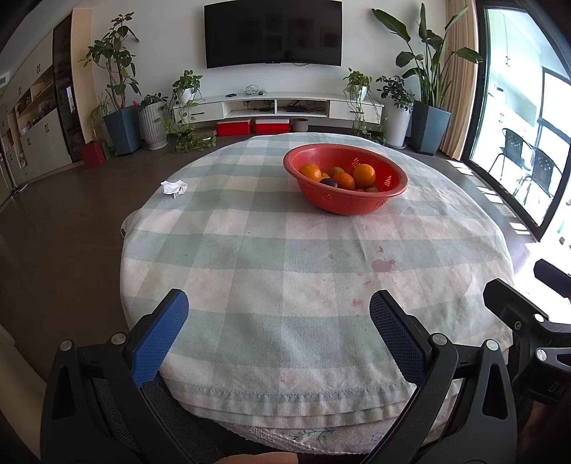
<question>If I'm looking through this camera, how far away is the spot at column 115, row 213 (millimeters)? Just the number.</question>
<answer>1194</answer>
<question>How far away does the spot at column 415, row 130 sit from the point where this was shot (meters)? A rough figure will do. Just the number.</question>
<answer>1.83</answer>
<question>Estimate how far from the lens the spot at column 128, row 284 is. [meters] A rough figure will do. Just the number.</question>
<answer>0.21</answer>
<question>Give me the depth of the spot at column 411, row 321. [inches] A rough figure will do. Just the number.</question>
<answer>3</answer>
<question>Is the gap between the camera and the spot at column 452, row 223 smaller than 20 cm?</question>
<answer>No.</answer>
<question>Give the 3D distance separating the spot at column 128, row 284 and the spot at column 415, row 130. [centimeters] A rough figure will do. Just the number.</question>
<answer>254</answer>
